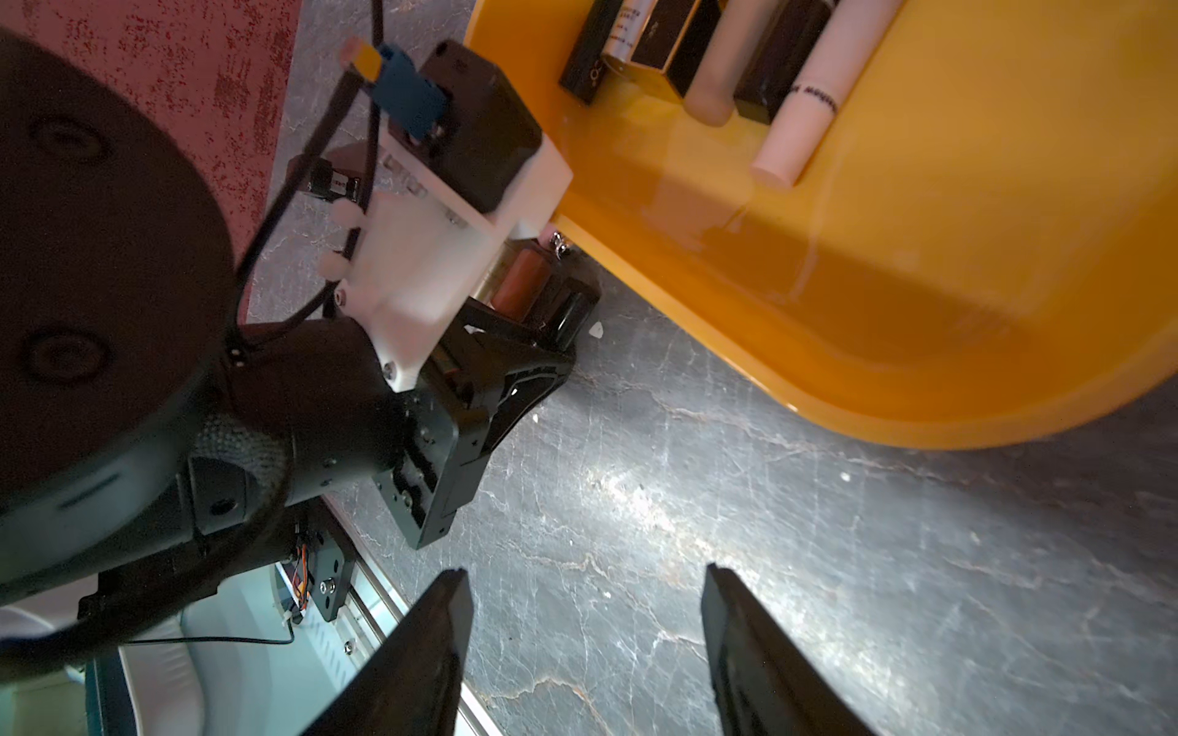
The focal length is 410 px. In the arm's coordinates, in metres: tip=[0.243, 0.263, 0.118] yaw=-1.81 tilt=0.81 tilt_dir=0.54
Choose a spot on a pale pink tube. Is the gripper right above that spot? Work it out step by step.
Pale pink tube: at (824, 80)
Spot straight below the gripper: (727, 500)
Offset right in the picture ≈ 0.045 m
Offset up in the picture ≈ 0.147 m
Picture right, in the arm's axes = (cos(yaw), sin(yaw)) = (cos(-1.81), sin(-1.81)) = (-0.237, -0.972)
Picture up, in the arm's axes = (-sin(yaw), cos(yaw)) = (0.972, -0.237)
Move = offset right × picture right + offset up × picture up = 0.045 × (-0.237, -0.972) + 0.147 × (0.972, -0.237) = (0.132, -0.079) m
Target = tip + move = (0.243, 0.263) + (0.132, -0.079) = (0.375, 0.184) m
Length of the move = √(0.132² + (-0.079)²) = 0.154 m
Lined up (within 0.02 m)? 0.154 ≥ 0.02, so no
